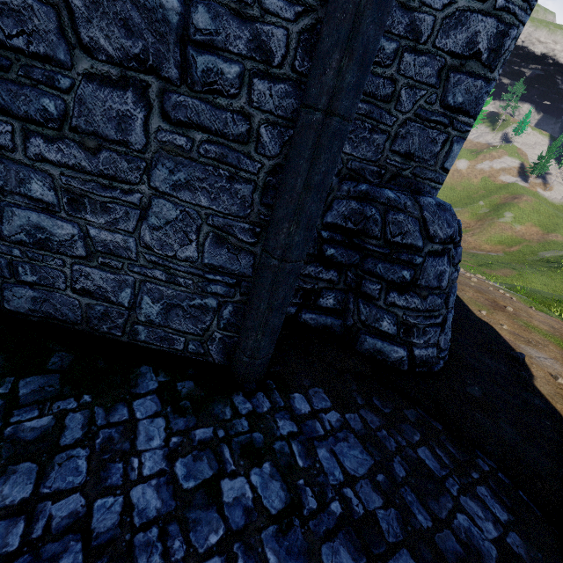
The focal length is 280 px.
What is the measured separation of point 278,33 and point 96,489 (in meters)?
4.02

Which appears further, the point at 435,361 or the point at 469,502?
the point at 435,361

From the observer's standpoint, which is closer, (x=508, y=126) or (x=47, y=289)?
(x=47, y=289)

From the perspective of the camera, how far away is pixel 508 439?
13.7 ft

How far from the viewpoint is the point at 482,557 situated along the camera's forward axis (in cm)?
271

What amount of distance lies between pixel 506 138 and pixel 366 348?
97.6 m

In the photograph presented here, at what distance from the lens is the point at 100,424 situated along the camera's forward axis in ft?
9.19

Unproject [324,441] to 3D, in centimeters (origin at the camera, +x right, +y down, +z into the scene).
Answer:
(50, 189, 333)

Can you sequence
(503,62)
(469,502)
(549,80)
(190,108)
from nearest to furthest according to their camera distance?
(190,108)
(469,502)
(503,62)
(549,80)

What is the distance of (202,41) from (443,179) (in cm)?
448

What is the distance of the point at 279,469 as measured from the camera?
290cm

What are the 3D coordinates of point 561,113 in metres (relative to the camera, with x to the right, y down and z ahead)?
(78.69, -47.31, 79.06)

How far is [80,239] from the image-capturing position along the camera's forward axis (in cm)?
308

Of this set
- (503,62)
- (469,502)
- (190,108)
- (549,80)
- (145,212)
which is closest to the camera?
(190,108)

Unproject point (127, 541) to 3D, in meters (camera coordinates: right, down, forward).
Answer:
(-1.17, 1.97, 2.13)

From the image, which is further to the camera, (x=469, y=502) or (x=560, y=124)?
(x=560, y=124)

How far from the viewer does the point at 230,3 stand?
2.18m

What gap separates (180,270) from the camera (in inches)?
126

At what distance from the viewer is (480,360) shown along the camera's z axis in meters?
5.98

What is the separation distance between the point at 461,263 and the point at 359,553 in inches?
1699

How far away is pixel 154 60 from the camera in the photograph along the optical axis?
2354mm

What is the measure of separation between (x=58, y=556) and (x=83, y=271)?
252 centimetres

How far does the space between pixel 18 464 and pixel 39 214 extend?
2.35 metres
